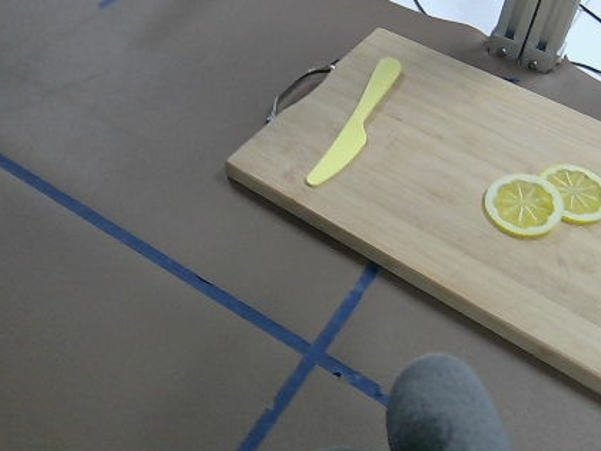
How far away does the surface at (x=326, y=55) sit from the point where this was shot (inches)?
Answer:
25.1 in
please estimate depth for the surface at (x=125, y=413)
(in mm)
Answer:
409 mm
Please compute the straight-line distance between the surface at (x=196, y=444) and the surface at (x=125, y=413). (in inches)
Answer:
1.9 in
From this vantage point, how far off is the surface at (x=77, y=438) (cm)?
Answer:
39.9 cm
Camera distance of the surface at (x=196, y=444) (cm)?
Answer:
39.9 cm
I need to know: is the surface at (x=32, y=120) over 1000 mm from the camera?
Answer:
no
